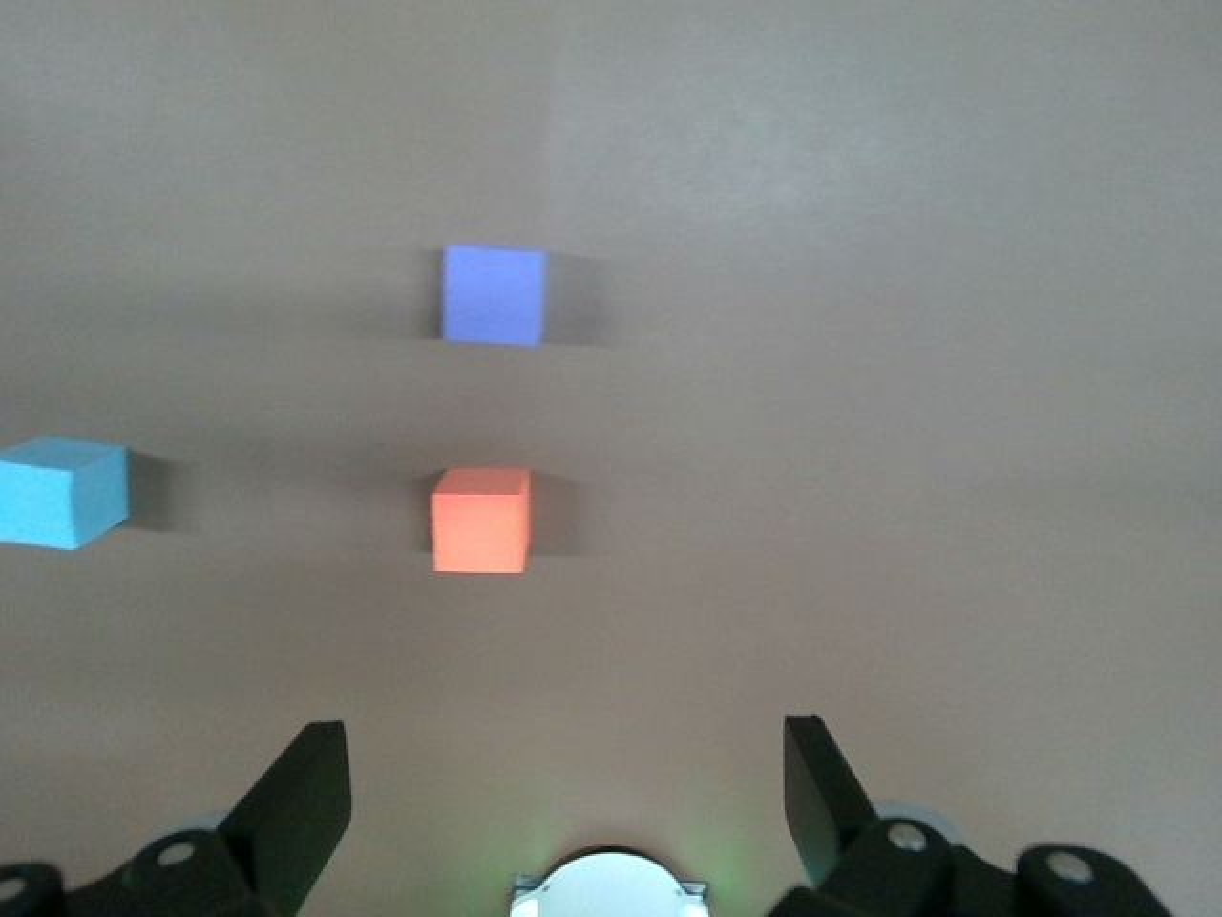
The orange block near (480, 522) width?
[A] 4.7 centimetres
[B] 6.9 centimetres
B
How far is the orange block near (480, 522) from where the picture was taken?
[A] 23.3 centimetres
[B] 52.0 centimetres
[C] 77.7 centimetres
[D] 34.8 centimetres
B
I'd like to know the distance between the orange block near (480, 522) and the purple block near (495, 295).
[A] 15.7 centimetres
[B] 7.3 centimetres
A
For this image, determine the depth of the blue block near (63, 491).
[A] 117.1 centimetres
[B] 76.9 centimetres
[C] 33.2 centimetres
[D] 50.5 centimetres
D
